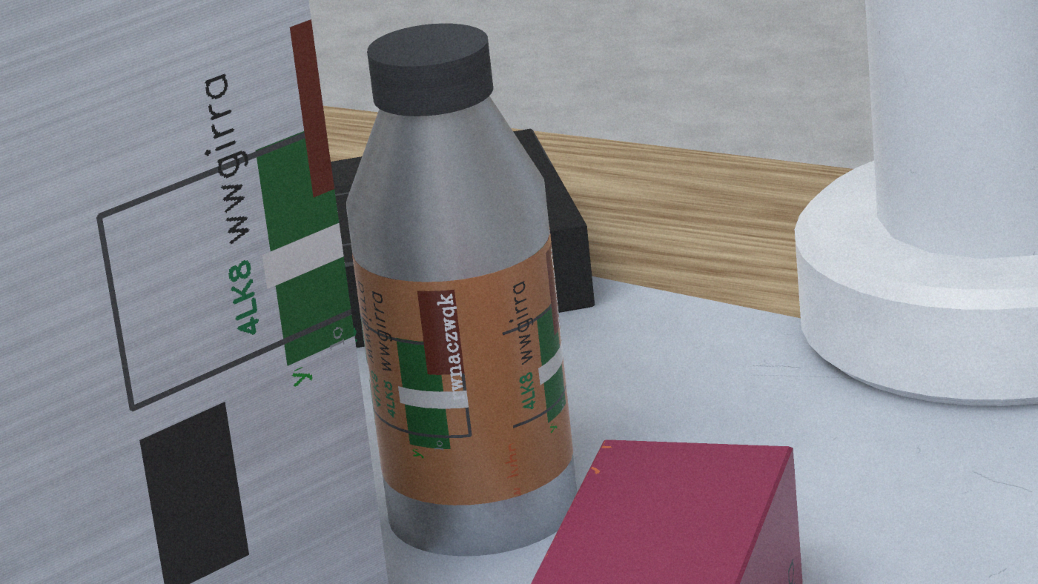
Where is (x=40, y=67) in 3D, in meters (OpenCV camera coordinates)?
(-0.100, -0.047, 0.631)

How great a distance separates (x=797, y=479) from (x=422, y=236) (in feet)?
0.422

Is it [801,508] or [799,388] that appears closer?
[801,508]

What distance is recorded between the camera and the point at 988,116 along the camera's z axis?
80.6 centimetres

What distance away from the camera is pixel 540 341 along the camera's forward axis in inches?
29.89

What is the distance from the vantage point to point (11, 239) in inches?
25.10

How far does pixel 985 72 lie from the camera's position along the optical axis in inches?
31.52

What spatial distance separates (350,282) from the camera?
34.82 inches

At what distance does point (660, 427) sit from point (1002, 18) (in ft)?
0.475

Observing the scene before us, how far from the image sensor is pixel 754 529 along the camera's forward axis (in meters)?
0.689

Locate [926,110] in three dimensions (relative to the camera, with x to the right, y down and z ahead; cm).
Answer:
(11.0, -4.9, 81.3)

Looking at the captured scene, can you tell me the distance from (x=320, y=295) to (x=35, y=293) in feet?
0.257

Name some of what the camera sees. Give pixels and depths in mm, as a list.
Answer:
- bottle (458, 304): 744 mm

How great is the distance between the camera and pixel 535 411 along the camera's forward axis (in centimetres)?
76.4

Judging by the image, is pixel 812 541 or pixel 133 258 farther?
pixel 812 541

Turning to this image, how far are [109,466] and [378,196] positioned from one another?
0.111 metres

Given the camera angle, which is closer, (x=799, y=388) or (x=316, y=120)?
(x=316, y=120)

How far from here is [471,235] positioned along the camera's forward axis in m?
0.737
